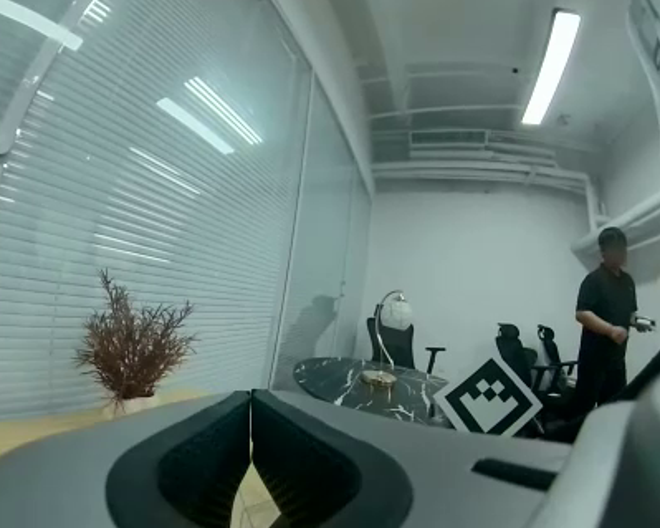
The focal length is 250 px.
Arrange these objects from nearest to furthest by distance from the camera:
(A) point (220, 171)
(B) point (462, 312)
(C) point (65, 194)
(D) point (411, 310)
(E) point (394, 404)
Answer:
(C) point (65, 194) → (A) point (220, 171) → (E) point (394, 404) → (D) point (411, 310) → (B) point (462, 312)

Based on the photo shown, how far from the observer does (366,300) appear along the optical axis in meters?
3.153

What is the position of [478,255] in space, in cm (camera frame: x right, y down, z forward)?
(177.3, -9.5, 295.5)

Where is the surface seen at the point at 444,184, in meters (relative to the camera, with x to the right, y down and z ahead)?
(1.494, -0.993, 3.199)

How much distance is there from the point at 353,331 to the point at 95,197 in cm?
274.7

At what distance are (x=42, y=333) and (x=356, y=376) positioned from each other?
1.112 meters

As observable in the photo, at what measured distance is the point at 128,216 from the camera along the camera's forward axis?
42.2 centimetres

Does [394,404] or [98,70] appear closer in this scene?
[98,70]

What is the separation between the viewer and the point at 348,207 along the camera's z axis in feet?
7.064

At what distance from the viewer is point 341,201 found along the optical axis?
6.454 ft

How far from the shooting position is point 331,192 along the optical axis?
1.723 meters

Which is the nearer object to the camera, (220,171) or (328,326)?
(220,171)

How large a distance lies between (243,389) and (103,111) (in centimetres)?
105.3

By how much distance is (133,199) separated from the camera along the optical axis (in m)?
0.429

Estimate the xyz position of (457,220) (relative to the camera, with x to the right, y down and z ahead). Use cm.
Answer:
(157.4, -51.2, 308.3)

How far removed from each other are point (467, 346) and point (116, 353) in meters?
3.262

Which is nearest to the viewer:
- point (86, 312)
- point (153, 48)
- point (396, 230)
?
point (86, 312)

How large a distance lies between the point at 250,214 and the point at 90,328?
2.206 feet

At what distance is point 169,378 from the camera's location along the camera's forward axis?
21.84 inches

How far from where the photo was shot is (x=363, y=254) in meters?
2.923

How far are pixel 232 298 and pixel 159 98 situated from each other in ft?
2.158

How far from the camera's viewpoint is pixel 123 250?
1.366 ft

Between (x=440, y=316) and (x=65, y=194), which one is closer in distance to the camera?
(x=65, y=194)
